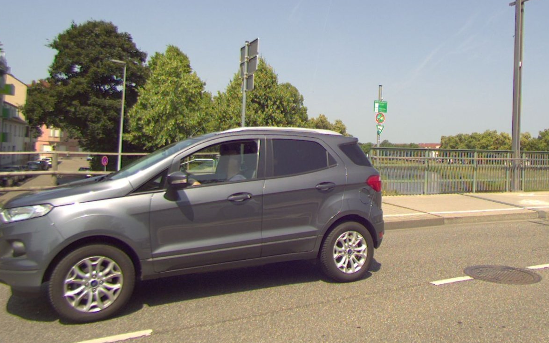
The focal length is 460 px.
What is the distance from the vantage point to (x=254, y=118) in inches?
1249

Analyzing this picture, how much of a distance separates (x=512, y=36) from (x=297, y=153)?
1211 cm

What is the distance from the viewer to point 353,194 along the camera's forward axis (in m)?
5.03

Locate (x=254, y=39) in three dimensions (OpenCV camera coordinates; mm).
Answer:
(-434, -2758, 9919)

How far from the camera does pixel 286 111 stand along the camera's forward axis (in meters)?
34.3

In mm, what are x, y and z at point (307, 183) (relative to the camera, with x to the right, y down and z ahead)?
(355, 120, 4805)

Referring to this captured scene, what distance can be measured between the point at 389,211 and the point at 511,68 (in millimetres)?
11225

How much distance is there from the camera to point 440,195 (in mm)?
11867

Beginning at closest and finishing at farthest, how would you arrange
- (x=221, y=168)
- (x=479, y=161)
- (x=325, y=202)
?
(x=221, y=168), (x=325, y=202), (x=479, y=161)

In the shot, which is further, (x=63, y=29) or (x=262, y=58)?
(x=63, y=29)

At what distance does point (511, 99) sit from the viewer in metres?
14.1

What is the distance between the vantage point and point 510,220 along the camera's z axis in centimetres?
918

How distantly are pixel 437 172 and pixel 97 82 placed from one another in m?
35.9

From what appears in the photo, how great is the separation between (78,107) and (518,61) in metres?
32.9

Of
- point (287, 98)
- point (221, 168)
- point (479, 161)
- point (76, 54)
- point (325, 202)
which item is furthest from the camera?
point (76, 54)

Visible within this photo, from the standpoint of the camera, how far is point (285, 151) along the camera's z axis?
5260 mm

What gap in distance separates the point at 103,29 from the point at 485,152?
3599cm

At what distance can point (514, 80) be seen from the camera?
45.8 feet

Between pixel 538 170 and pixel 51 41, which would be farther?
pixel 51 41

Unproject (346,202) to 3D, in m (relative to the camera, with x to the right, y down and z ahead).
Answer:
(0.80, 0.33, 5.03)

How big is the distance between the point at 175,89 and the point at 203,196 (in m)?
17.2

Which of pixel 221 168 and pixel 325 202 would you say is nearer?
pixel 221 168

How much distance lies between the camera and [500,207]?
1003 centimetres
